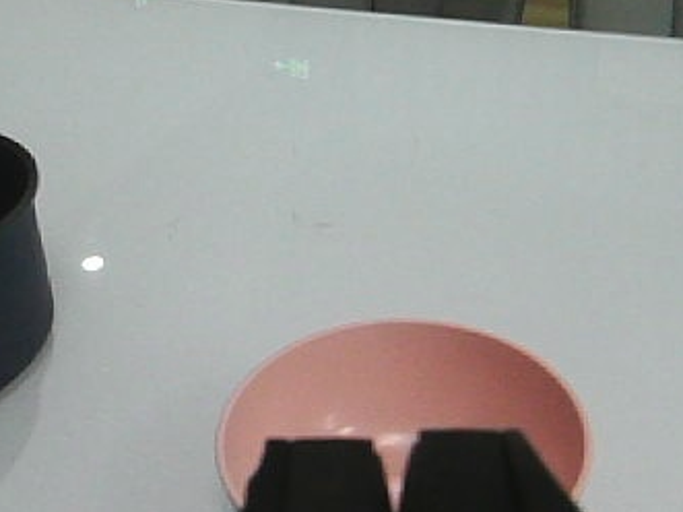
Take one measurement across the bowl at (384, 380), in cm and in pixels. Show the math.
True span ≈ 13.1 cm
Edge pixels: (225, 412), (582, 412)
Span in pixels = 582 − 225 = 357 px
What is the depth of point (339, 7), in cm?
145.7
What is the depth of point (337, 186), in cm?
65.8
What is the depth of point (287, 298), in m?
0.544
